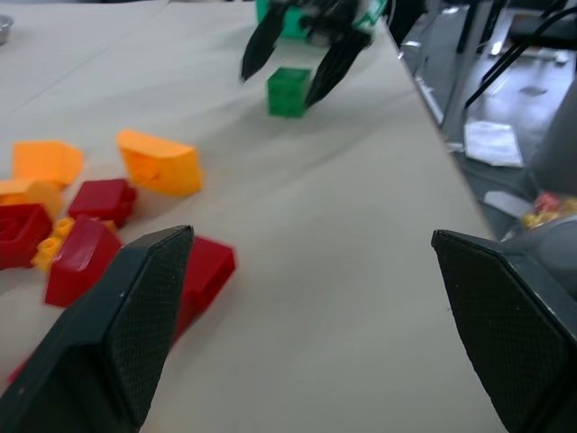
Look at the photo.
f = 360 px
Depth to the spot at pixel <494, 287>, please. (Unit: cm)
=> ~7.3 centimetres
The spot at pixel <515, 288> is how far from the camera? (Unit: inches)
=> ~2.6 inches
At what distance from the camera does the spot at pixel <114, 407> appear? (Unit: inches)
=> ~2.5 inches
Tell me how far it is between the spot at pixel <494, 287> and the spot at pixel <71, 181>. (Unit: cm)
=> ~28.0 centimetres
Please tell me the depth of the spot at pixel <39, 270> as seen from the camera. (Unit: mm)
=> ~198 millimetres
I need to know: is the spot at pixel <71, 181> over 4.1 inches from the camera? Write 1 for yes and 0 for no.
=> 1
